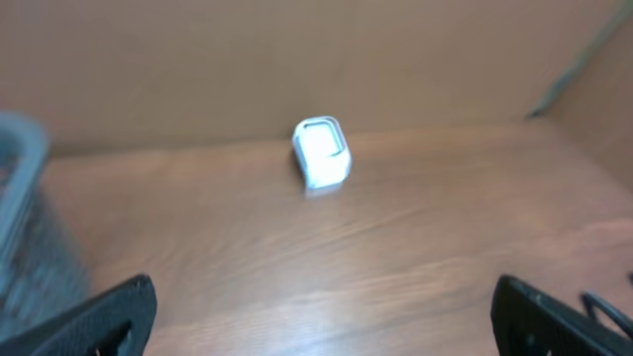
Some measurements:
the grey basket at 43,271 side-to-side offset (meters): left: 0.290
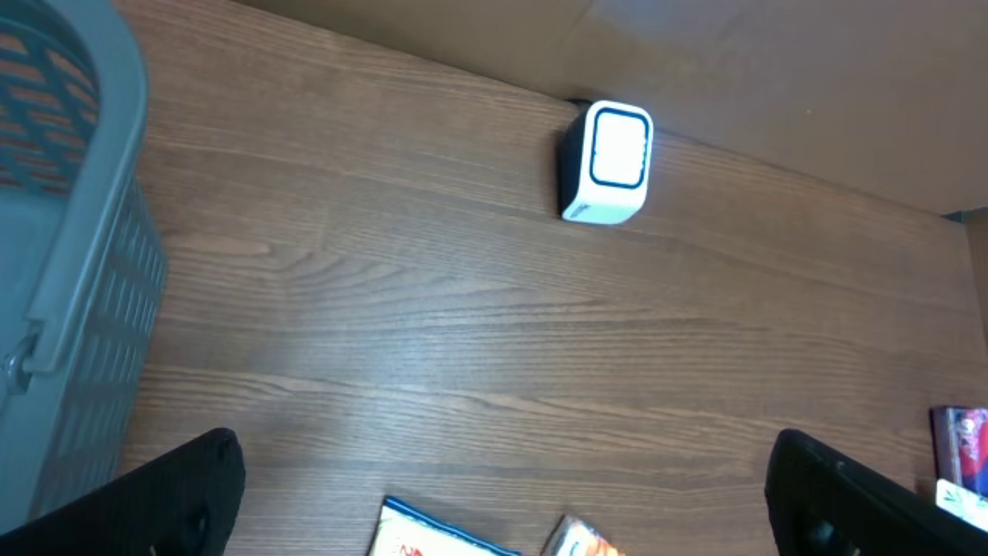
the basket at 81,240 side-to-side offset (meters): left: 0.168
